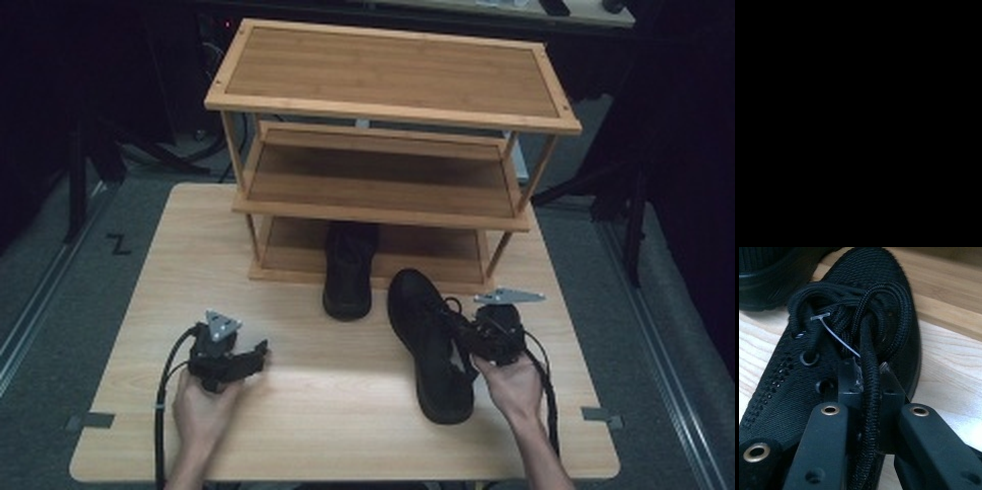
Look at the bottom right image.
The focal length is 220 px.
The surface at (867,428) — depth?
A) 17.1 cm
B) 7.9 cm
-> B)
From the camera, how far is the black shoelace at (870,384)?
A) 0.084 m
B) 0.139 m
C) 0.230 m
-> A)
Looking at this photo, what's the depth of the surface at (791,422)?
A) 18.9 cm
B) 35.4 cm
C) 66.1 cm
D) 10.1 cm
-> D)
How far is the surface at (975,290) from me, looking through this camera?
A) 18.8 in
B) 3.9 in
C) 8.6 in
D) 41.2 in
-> C)
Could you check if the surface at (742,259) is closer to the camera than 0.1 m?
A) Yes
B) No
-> B)
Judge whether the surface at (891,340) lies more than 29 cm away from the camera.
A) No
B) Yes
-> A)
